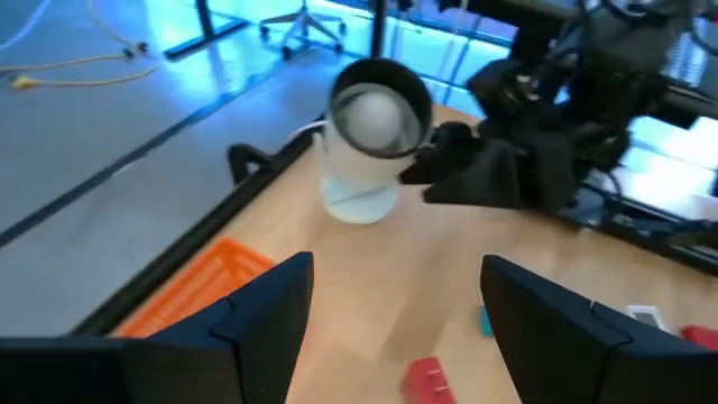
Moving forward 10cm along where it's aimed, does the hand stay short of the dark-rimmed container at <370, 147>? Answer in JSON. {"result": true}
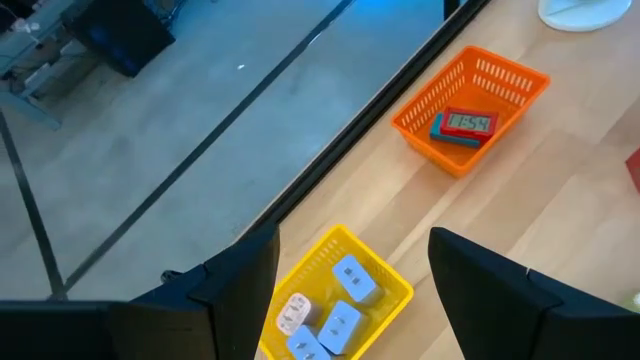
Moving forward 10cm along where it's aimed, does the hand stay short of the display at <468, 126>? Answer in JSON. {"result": true}
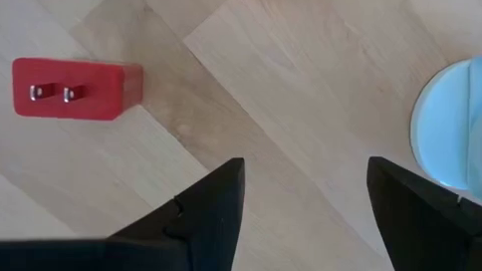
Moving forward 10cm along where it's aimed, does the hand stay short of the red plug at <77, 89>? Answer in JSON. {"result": false}
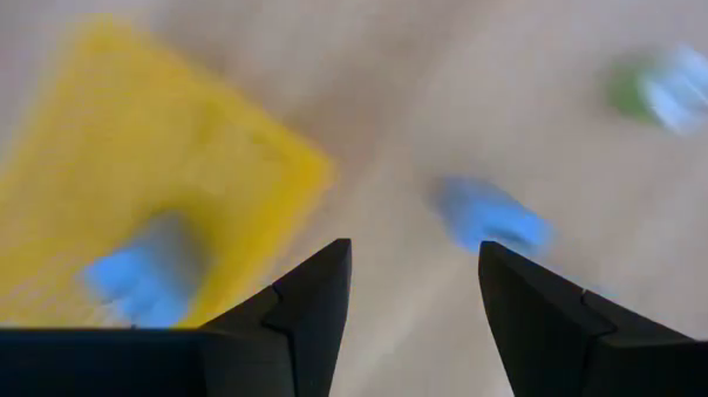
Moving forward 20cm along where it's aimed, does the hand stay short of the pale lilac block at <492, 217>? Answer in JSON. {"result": false}
